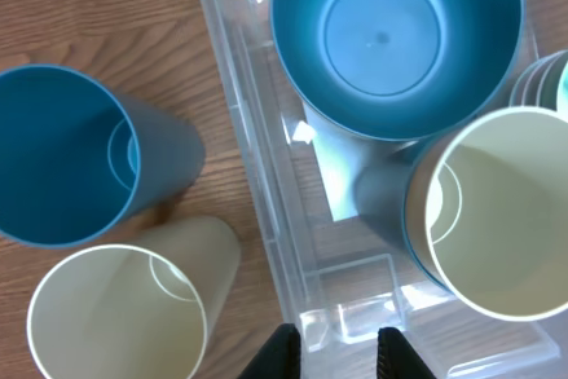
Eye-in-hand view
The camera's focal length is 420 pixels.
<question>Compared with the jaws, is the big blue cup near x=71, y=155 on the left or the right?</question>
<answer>Left for the big blue cup near x=71, y=155.</answer>
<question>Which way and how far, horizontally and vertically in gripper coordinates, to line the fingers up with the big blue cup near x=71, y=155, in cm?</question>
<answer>Go 19.1 cm to the left and 3.3 cm down.</answer>
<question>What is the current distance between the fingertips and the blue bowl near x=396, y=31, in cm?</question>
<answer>29.6 cm in a straight line.</answer>
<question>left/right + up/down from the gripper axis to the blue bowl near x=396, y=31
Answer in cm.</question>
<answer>The in-plane displacement from the gripper axis to the blue bowl near x=396, y=31 amounts to 4.4 cm to the right and 4.1 cm up.</answer>
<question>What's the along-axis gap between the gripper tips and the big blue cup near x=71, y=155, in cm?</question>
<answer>20.6 cm from the fingertips.</answer>
